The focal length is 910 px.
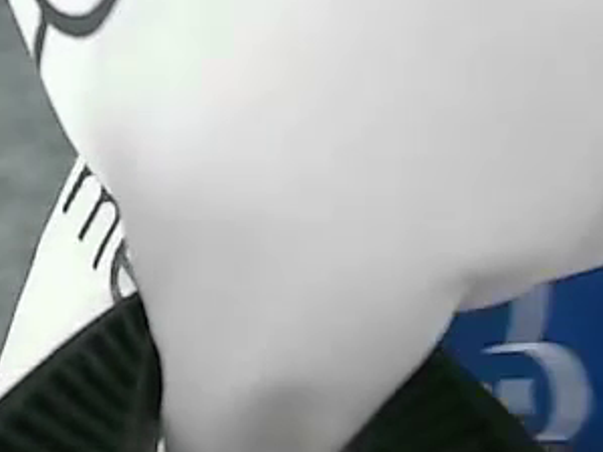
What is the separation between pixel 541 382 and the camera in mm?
226

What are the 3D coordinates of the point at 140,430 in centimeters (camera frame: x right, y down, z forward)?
(-1.8, 2.3, 10.6)

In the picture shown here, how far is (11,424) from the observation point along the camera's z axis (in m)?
0.098

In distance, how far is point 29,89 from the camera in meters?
0.269

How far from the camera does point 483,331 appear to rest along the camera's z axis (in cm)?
22.8

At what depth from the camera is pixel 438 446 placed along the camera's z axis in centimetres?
9.9

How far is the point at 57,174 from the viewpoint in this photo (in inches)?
10.77

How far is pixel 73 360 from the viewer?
0.357 feet

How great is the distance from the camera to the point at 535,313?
22.4 cm

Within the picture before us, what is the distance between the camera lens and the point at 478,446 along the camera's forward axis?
0.098 metres
